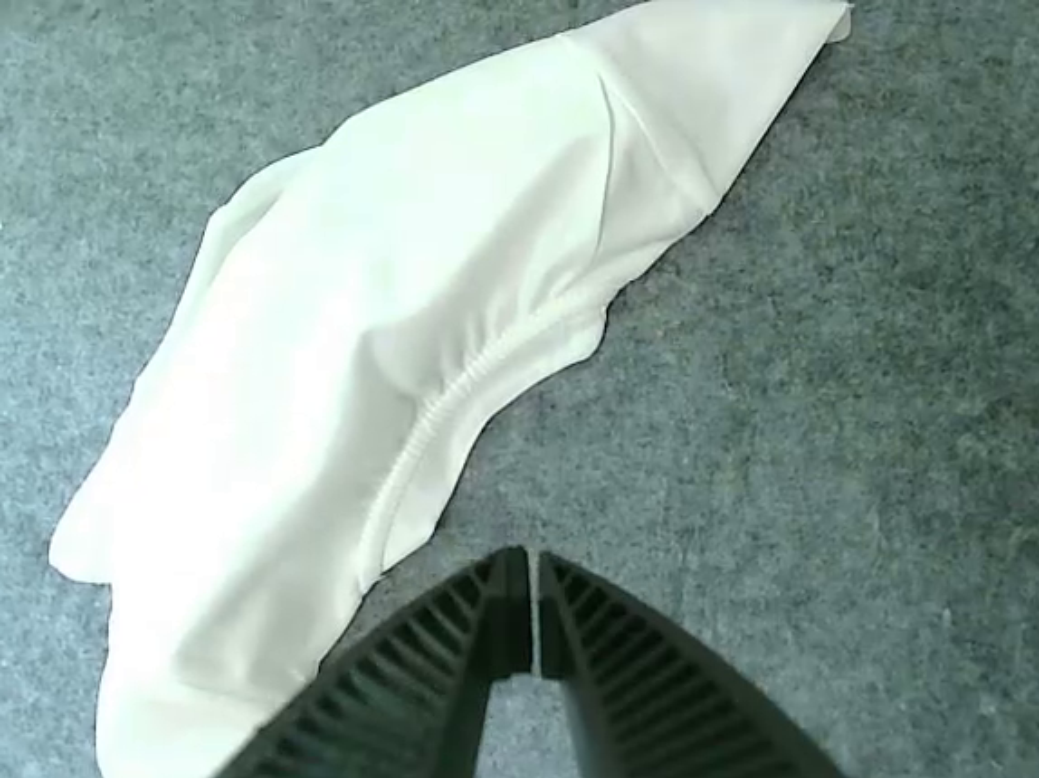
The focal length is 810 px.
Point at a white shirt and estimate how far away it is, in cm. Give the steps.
Pixel: (397, 326)
Edges: (234, 195), (491, 417)
Span in pixels = √((491 − 234)² + (417 − 195)²) = 340 px
True span ≈ 11.9 cm
Depth = focal length × true span ÷ span in pixels = 810 × 11.9 ÷ 340 = 28.4 cm
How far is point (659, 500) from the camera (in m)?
0.30
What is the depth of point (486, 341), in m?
0.30
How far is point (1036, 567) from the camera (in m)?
0.27
